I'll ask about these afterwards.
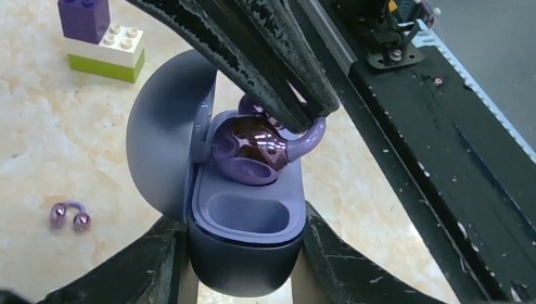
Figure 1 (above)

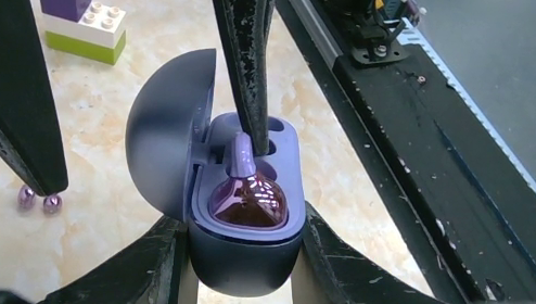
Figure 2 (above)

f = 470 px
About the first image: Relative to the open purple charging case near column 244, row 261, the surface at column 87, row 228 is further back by 24 centimeters.
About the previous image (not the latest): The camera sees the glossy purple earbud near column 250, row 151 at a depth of 11 centimeters.
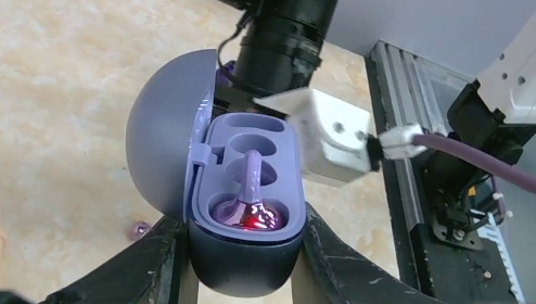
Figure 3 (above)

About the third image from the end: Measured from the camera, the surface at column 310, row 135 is 11 centimeters away.
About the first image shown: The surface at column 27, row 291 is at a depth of 31 centimeters.
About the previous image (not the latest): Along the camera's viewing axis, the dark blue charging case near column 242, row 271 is 10 centimeters out.
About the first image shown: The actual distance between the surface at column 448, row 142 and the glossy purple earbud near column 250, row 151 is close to 40 centimeters.
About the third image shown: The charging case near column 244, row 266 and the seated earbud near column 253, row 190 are 2 centimeters apart.
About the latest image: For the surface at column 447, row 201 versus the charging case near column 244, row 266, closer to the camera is the charging case near column 244, row 266.
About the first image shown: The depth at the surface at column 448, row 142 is 46 centimeters.
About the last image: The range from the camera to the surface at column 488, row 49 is 85 centimeters.
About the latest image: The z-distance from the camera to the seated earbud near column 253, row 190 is 11 centimeters.
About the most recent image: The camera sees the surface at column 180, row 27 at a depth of 63 centimeters.
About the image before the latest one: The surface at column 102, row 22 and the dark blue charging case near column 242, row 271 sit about 35 centimeters from each other.
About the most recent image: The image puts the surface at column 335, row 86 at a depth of 69 centimeters.
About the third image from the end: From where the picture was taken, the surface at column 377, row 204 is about 41 centimeters away.
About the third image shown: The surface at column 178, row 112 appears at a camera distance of 12 centimeters.
